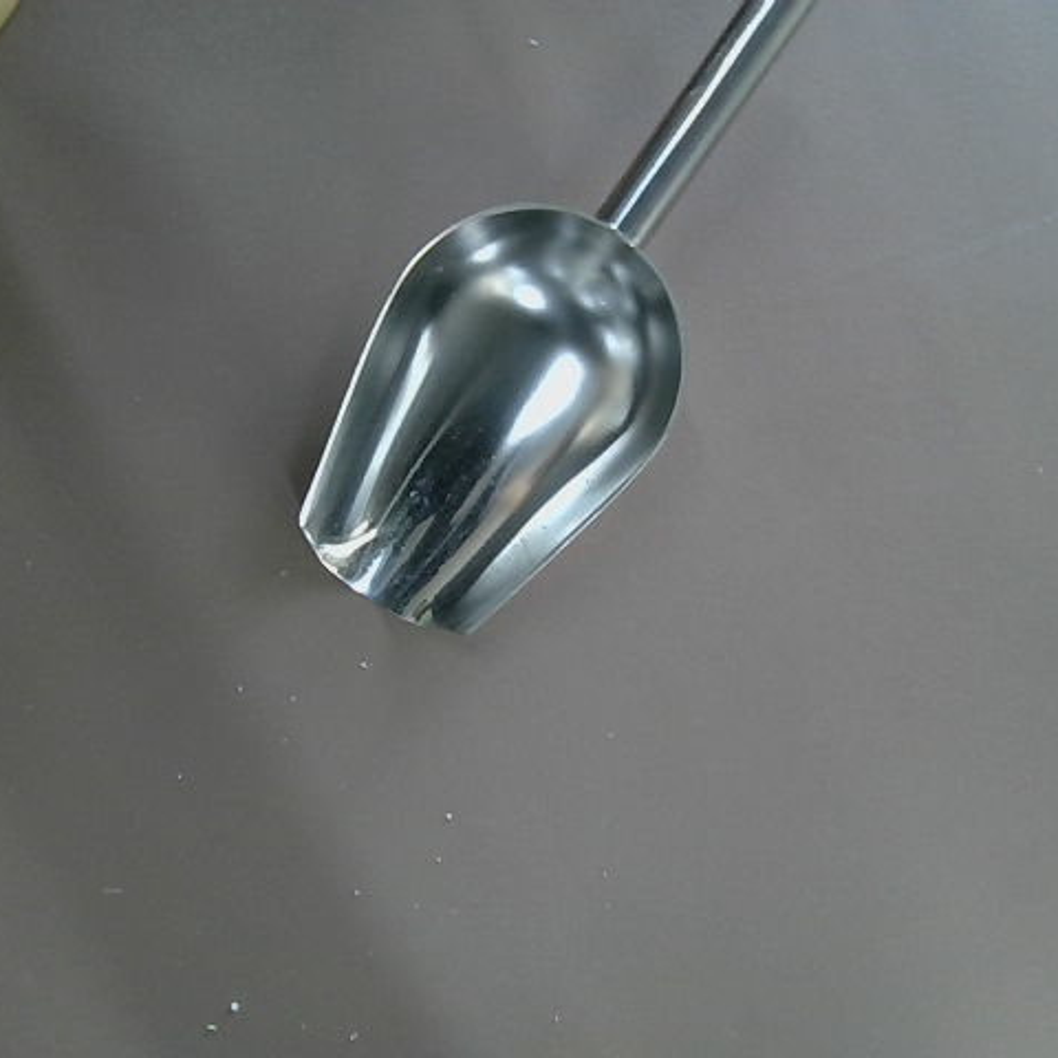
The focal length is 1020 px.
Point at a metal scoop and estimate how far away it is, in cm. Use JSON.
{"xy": [516, 384], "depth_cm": 33.1}
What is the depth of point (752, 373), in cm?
36.4
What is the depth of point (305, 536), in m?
0.356
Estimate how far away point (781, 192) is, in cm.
36.1
